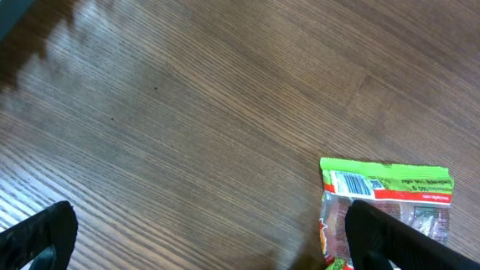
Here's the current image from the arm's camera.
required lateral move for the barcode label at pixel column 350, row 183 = Right.
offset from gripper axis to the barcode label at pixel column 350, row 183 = Right by 13 centimeters and down by 9 centimeters.
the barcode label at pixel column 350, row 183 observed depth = 26 centimeters.
